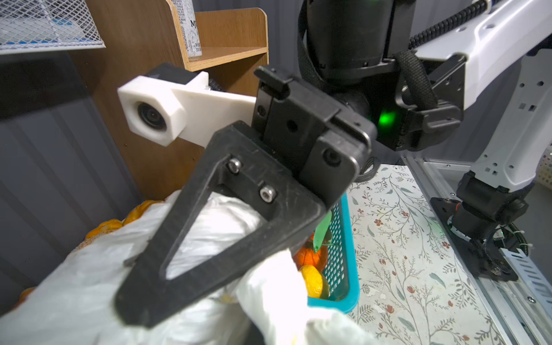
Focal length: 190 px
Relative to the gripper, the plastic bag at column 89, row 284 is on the left.
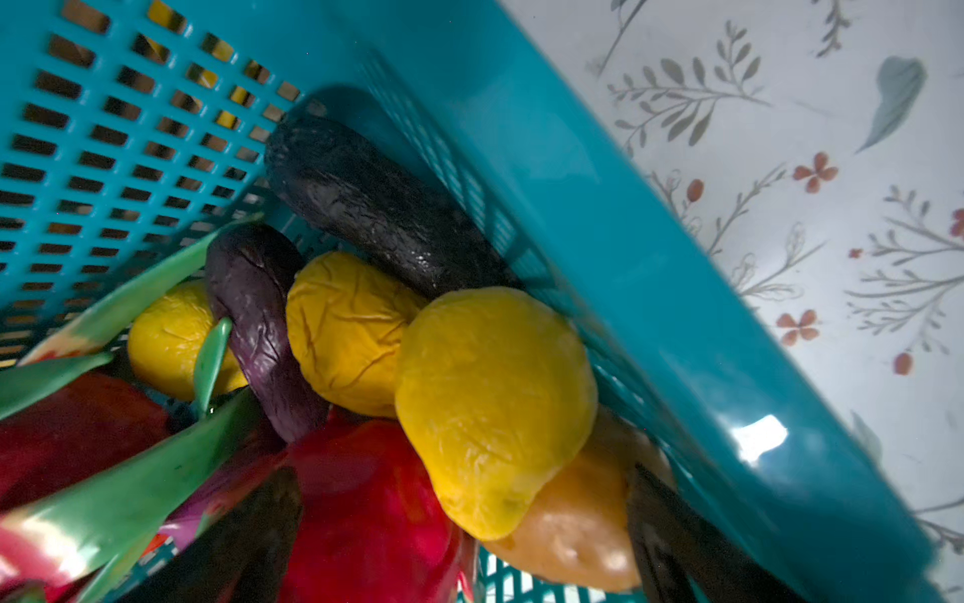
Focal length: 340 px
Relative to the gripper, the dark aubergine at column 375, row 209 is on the left.
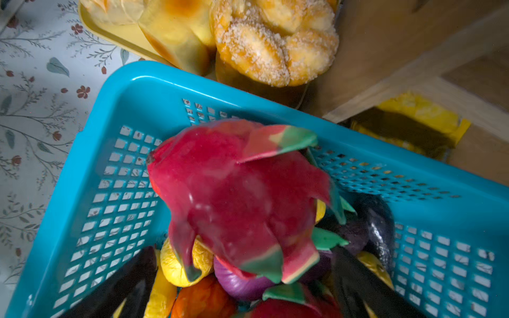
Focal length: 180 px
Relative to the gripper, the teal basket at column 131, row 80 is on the left.
